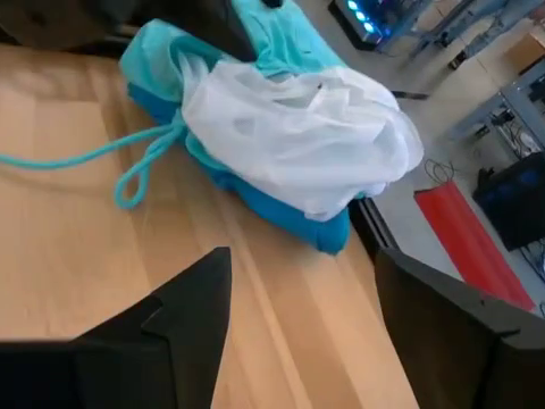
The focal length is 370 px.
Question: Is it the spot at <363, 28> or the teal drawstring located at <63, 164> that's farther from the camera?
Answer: The spot at <363, 28>

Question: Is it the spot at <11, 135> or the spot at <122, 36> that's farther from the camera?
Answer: The spot at <122, 36>

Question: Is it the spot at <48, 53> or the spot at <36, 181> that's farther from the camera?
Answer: The spot at <48, 53>

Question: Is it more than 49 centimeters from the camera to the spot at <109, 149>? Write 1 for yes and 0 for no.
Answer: 0

